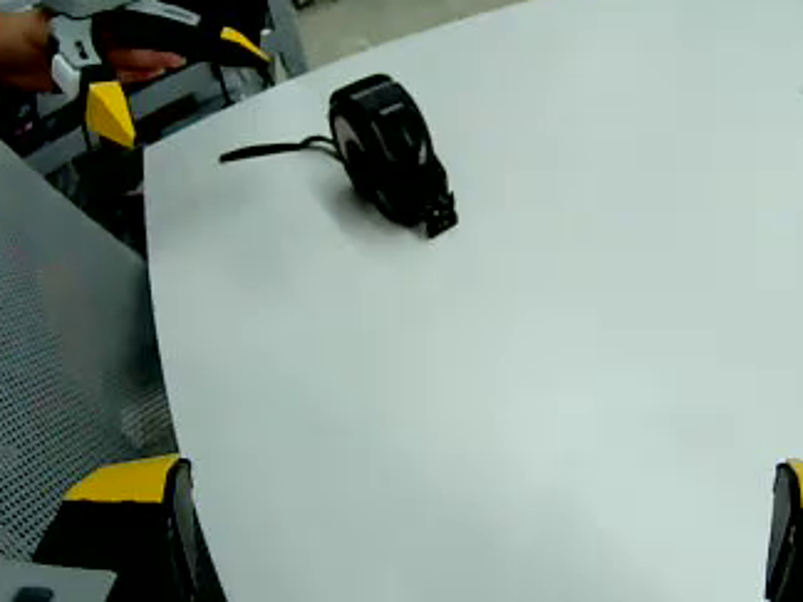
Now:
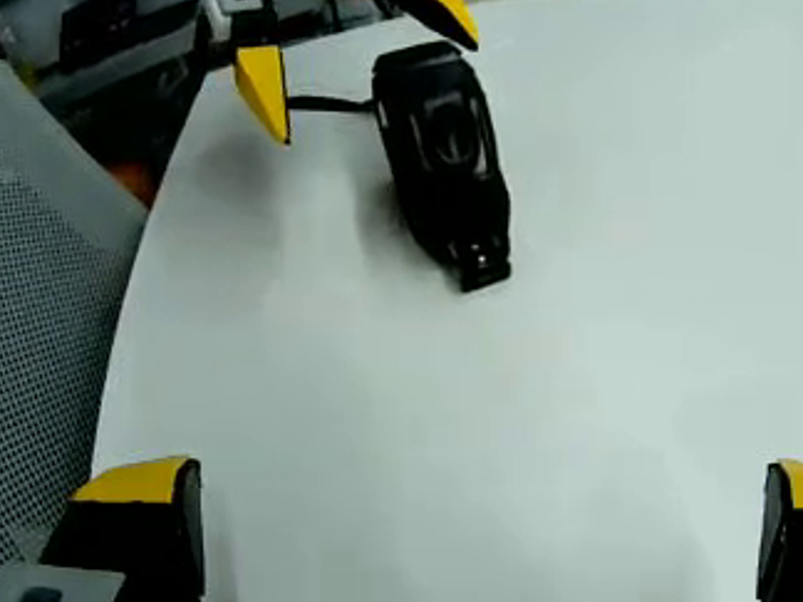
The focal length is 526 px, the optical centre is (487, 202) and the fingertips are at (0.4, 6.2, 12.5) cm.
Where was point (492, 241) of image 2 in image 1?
[440, 200]
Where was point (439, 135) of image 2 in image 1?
[395, 131]
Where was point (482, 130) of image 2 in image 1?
[421, 125]
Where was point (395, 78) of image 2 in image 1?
[351, 103]
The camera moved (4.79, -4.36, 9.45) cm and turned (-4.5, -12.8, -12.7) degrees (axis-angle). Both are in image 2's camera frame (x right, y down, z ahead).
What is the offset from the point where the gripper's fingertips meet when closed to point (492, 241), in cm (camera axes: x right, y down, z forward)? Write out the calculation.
Same point in image 1: (440, 200)
Lens distortion: small
Corrected for the turn = (440, 200) rotated by (4.5, 12.8, 12.7) degrees = (563, 161)
Disparity in y = 161 - 241 = -80 px
Pixels from centre = 161 - 202 = -41 px
Depth = (focal length * move down - pixels from centre * move ahead) / disparity = (526 * (-4.36) - (-41) * 9.45) / (-80) = (-2293.36 - (-387.45)) / (-80) = -1905.91 / (-80) = 23.8 cm
Right of the camera = (x - centre x) * depth / focal length = (492 - 487) * 23.8 / 526 = 0.2 cm
Down from the camera = (y - centre y) * depth / focal length = (241 - 202) * 23.8 / 526 = 1.8 cm
Offset = (right, down, depth) - fingertips = (0.2, 1.8, 23.8) - (0.4, 6.2, 12.5) = (-0.2, -4.4, 11.3) cm
Would closing now pinch that exact spot? no
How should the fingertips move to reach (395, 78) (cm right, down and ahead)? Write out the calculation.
Same point in image 1: (351, 103)
Lens distortion: small
Corrected for the turn = (351, 103) rotated by (4.5, 12.8, 12.7) degrees = (498, 48)
Disparity in x = 498 - 395 = 103 px
Pixels from centre = 498 - 487 = 11 px
Depth = (focal length * move right - pixels from centre * move ahead) / disparity = (526 * 4.79 - 11 * 9.45) / 103 = (2519.54 - 103.95) / 103 = 2415.59 / 103 = 23.5 cm
Right of the camera ~ -4.3 cm
Down from the camera ~ -5.7 cm
Offset = (right, down, depth) - fingertips = (-4.3, -5.7, 23.5) - (0.4, 6.2, 12.5) = (-4.7, -11.9, 11.0) cm
Would closing now pinch that exact spot? no
